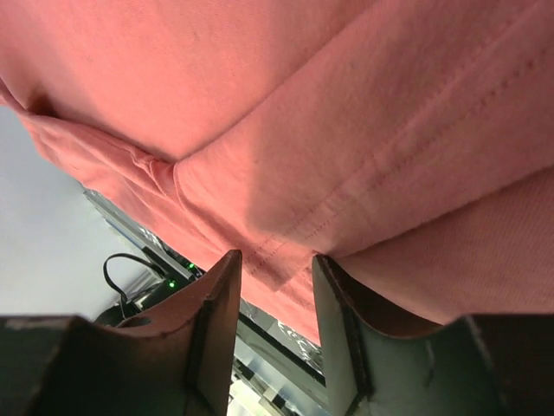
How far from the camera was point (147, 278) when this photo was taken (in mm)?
882

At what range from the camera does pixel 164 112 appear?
0.491 feet

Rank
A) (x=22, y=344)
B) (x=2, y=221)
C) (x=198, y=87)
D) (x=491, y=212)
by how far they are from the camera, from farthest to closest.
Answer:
(x=2, y=221) > (x=198, y=87) > (x=491, y=212) > (x=22, y=344)

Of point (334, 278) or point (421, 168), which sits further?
point (334, 278)

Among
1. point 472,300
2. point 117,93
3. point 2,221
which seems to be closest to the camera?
point 472,300

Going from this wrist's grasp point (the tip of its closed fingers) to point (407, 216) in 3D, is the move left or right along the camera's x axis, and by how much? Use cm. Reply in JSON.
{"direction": "right", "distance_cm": 3.4}

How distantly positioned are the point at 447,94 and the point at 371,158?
0.079 ft

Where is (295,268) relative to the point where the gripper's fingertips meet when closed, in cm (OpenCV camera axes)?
(0.9, 0.6, 0.2)

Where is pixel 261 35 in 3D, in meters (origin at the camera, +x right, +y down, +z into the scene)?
(-0.005, -0.043, 0.082)

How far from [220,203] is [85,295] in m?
0.771

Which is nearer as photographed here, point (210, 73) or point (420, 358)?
point (420, 358)

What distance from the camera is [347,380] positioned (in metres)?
0.074

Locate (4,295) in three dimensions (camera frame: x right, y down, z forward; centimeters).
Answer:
(-52.1, 15.9, 63.3)

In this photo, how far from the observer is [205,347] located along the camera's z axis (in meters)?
0.075

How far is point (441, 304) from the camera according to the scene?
10.3cm

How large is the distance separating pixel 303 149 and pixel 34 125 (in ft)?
1.227

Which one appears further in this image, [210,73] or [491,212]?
[210,73]

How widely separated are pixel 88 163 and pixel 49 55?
13.1 centimetres

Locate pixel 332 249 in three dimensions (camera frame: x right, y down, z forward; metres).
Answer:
(0.018, 0.013, 0.120)

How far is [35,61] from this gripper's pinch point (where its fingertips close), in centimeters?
21.6

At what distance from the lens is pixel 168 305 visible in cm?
8.6

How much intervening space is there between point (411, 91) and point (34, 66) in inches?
10.80

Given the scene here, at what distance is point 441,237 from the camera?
0.085m

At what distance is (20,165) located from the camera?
1.850ft

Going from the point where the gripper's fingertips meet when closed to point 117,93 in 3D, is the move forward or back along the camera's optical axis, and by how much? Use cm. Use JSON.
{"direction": "forward", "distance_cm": 2.1}

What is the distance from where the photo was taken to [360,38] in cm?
6.1

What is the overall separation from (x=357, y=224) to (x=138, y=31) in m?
0.101
